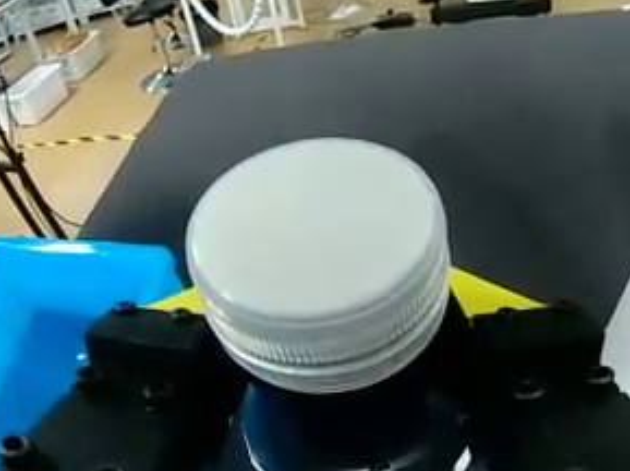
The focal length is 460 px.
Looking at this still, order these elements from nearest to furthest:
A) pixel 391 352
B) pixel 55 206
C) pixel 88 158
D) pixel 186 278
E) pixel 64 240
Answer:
pixel 391 352 → pixel 64 240 → pixel 186 278 → pixel 55 206 → pixel 88 158

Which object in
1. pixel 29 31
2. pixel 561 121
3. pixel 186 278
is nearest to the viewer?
pixel 186 278

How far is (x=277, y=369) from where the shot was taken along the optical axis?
0.259 ft

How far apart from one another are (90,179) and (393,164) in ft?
6.810

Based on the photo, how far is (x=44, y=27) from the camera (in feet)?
12.386

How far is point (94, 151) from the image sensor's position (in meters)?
2.049

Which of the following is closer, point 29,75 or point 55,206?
point 55,206

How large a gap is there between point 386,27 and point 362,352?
2.683m

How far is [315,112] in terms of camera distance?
18.32 inches

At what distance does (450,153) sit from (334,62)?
238 millimetres

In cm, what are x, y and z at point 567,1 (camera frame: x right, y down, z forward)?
(157.2, -138.0, 226.8)

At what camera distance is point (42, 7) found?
11.865ft

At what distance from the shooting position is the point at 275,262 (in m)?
0.076

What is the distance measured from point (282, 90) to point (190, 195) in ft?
0.607

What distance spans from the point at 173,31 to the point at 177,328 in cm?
301.1

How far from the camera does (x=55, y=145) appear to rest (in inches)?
86.27

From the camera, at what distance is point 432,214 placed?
3.03 inches

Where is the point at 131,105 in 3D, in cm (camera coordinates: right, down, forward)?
(-100.7, -64.8, 230.0)

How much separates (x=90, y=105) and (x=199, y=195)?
2.479 meters

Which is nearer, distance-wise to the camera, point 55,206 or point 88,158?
point 55,206

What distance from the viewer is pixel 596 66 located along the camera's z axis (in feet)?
1.361

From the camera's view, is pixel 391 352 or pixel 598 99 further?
pixel 598 99

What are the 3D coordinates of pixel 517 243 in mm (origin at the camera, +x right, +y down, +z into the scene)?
(136, 10, 294)
